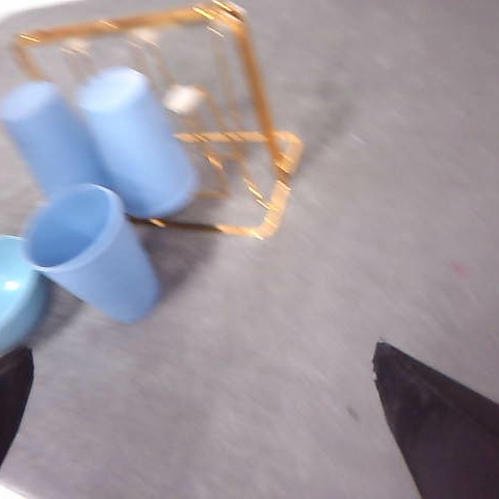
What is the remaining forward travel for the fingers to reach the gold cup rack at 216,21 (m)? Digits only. 0.268
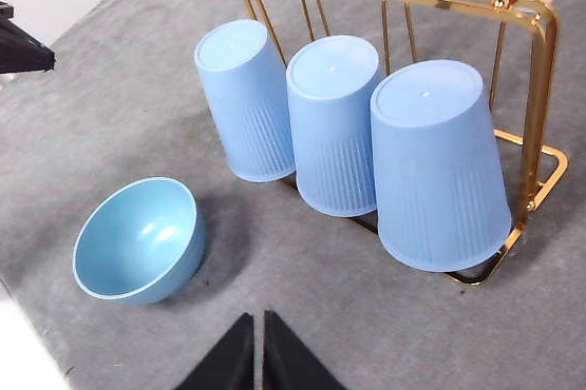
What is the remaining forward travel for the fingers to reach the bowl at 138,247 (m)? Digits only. 0.310
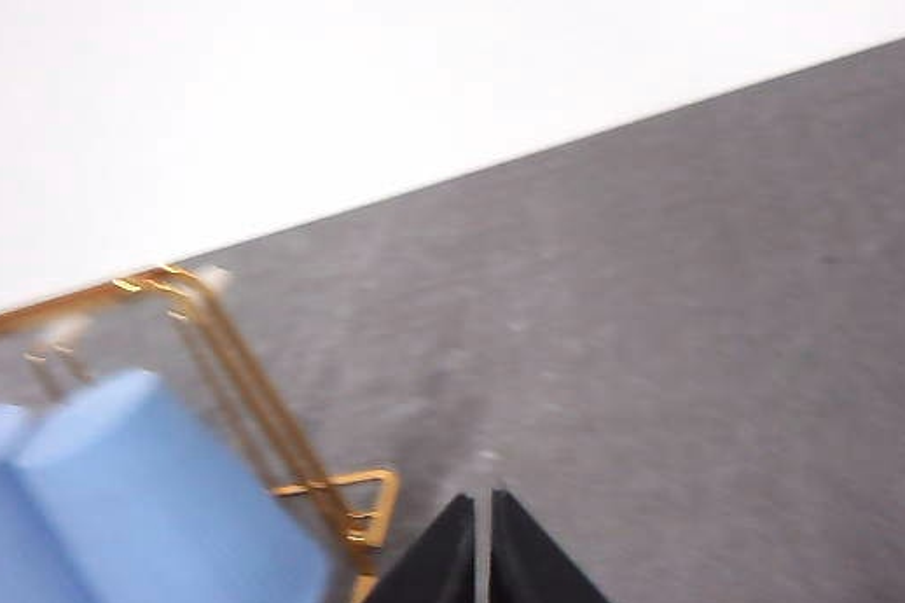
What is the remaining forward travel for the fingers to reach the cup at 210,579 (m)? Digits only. 0.135
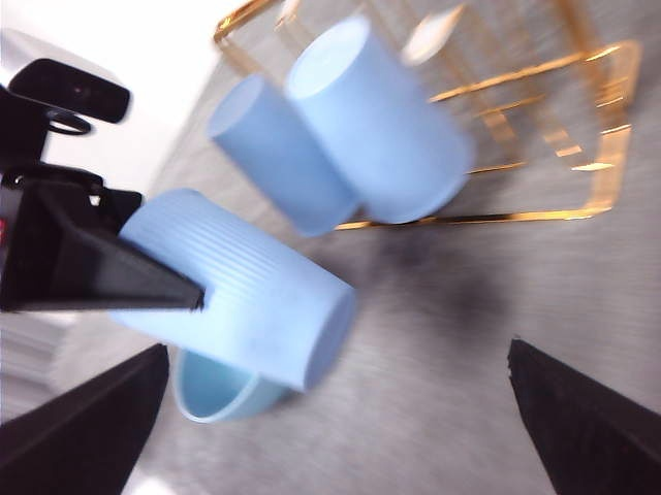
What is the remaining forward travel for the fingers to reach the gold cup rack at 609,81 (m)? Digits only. 0.179
